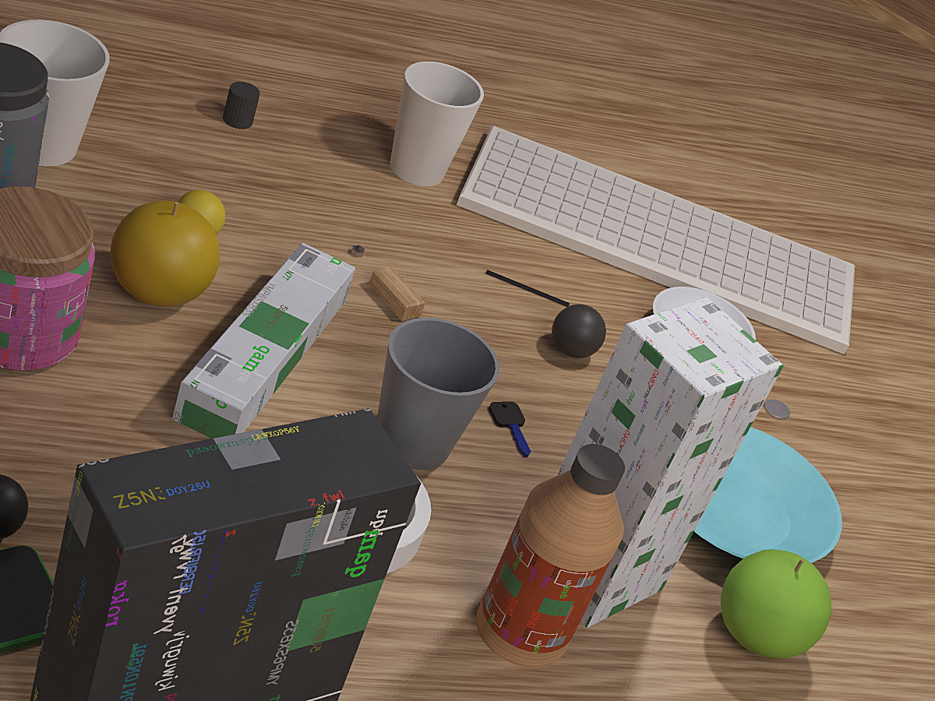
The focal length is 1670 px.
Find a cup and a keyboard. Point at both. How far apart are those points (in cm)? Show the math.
Cup: pixel (432, 121), depth ≈ 139.8 cm
Keyboard: pixel (661, 237), depth ≈ 146.7 cm
Difference in the image plane ≈ 22.0 cm
Depth difference = 146.7 − 139.8 = 6.9 cm
Total distance = √(difference in the image plane² + depth difference²) = √(22.0² + 6.9²) = 23.1 cm
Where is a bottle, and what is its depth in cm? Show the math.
Pixel: (554, 561)
Opposite edges: (512, 532), (602, 575)
Size in the image = √((602 − 512)² + (575 − 532)²) = 100 px
Physical size ≈ 6.1 cm
Distance = focal length × physical size ÷ size in the image = 1670 × 6.1 ÷ 100 = 101.9 cm
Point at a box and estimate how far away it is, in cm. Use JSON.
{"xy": [670, 435], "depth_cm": 100.5}
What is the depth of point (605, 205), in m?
1.485
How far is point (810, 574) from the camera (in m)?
1.109
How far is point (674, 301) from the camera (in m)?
1.403
